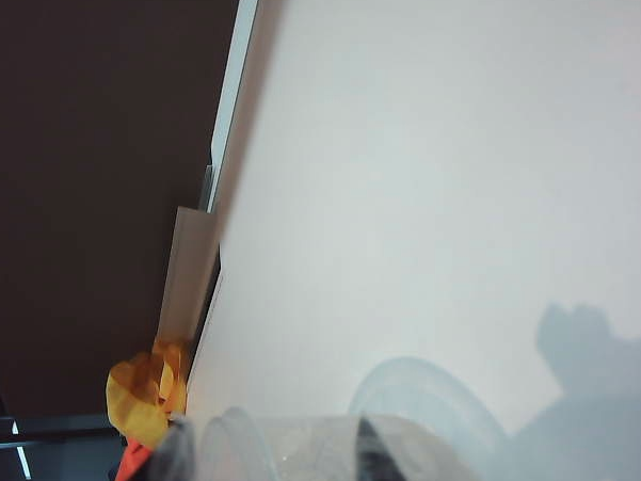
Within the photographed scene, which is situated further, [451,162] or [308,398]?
[308,398]

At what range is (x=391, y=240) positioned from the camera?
8.54 inches

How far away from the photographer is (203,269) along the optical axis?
2.464 ft

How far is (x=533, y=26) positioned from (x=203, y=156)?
0.536 m

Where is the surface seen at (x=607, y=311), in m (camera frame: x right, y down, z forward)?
(0.069, 0.017, 0.117)

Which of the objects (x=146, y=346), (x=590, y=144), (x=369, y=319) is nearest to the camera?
(x=590, y=144)

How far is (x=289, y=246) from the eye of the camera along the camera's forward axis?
0.359 m

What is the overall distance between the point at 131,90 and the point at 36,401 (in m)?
0.834

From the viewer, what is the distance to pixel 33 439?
3.091 m

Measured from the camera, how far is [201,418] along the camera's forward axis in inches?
27.62

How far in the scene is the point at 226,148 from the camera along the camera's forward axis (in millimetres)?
637

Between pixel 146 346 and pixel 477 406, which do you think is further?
pixel 146 346

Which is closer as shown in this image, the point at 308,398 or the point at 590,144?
the point at 590,144

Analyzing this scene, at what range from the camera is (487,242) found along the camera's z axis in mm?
158

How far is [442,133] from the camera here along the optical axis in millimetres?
185

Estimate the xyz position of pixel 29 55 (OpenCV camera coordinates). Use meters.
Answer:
(-0.293, -0.186, 0.489)

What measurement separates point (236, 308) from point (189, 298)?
0.312 m

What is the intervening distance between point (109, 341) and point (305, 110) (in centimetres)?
76.0

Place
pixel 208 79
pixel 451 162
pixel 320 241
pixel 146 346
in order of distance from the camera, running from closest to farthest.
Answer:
1. pixel 451 162
2. pixel 320 241
3. pixel 208 79
4. pixel 146 346

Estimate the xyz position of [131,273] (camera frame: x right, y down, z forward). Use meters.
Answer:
(-0.305, 0.053, 0.787)

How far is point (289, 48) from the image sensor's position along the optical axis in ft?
1.281

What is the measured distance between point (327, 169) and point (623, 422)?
0.214m

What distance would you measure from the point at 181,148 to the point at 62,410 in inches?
32.20
